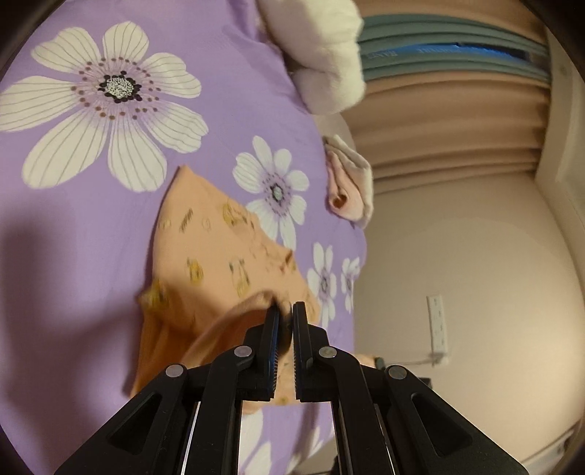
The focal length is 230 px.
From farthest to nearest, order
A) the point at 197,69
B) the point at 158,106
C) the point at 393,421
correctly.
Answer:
1. the point at 197,69
2. the point at 158,106
3. the point at 393,421

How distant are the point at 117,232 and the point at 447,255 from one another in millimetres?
1529

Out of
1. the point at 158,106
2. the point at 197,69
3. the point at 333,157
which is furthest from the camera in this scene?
the point at 333,157

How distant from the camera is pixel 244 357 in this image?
0.240 feet

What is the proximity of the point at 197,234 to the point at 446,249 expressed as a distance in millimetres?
1473

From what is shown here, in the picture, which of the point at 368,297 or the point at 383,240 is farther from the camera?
the point at 383,240

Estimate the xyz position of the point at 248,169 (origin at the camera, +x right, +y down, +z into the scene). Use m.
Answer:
(-0.069, -0.129, 0.337)

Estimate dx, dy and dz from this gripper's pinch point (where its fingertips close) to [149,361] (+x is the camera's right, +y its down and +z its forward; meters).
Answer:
(-0.108, 0.050, 0.001)

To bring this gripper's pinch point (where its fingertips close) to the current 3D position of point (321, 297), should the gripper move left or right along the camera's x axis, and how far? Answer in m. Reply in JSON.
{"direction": "right", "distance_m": 0.075}

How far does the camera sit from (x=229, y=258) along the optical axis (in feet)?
0.77

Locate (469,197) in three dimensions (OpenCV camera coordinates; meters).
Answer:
(1.326, -0.397, 1.260)

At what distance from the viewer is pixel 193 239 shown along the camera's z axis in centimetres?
19.4

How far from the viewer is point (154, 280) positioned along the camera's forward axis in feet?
0.50

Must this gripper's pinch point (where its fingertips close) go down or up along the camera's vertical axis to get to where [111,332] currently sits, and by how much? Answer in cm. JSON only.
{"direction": "down", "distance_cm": 2.3}

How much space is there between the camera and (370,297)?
1.29 meters

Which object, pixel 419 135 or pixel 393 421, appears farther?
pixel 419 135

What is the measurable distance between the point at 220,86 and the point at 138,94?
171mm

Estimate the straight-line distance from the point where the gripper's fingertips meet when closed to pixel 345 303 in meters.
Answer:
0.70

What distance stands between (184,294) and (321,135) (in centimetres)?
70.3

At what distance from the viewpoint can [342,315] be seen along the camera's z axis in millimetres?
722

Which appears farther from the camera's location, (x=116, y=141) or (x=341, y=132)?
(x=341, y=132)

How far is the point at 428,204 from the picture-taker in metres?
1.41

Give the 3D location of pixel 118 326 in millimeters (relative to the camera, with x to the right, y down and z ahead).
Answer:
(-125, 55, 121)

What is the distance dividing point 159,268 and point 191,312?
4.6 centimetres

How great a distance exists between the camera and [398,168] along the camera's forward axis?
1432 mm

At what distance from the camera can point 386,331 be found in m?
1.14

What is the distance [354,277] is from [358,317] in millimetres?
418
